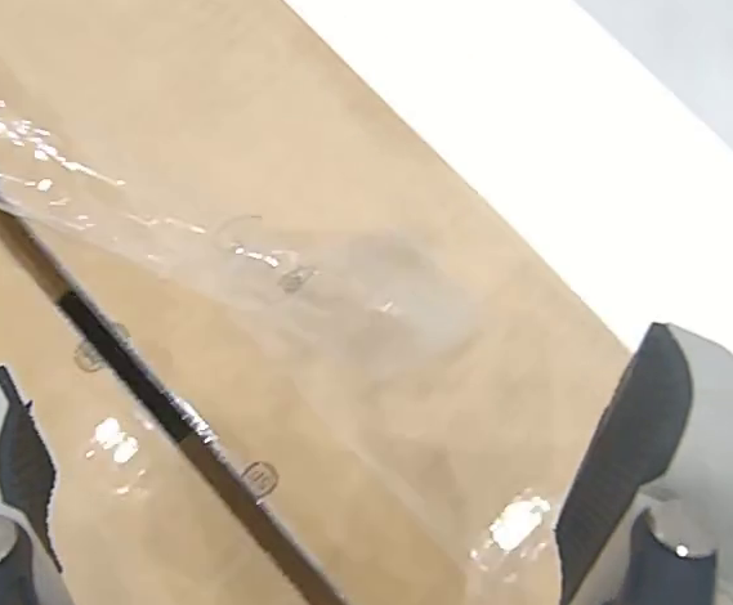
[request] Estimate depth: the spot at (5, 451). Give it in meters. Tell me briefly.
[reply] Roughly 0.092 metres from the viewpoint.
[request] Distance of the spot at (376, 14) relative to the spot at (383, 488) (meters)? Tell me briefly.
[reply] It's about 0.309 metres.
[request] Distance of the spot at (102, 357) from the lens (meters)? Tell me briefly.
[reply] 0.188 metres or so.
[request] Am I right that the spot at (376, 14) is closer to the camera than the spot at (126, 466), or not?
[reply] no
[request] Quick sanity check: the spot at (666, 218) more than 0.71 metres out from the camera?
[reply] no
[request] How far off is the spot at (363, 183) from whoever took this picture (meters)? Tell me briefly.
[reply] About 0.209 metres.
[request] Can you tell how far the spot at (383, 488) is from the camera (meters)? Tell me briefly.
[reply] Looks like 0.188 metres.
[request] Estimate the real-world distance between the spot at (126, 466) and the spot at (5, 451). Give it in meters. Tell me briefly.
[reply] roughly 0.094 metres
